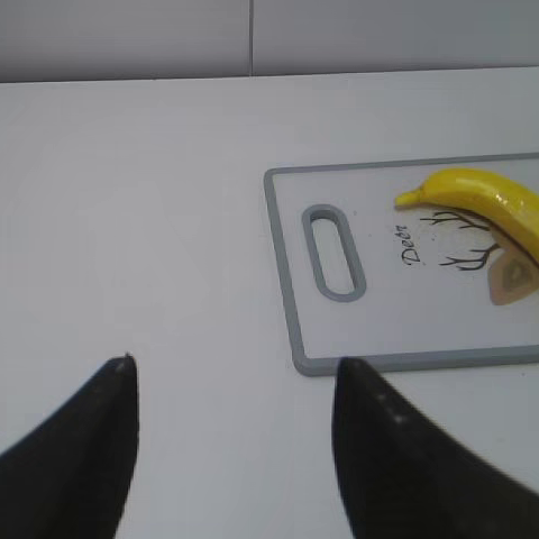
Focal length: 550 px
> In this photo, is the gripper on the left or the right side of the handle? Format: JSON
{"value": "left"}
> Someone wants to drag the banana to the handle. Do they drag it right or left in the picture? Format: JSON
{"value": "left"}
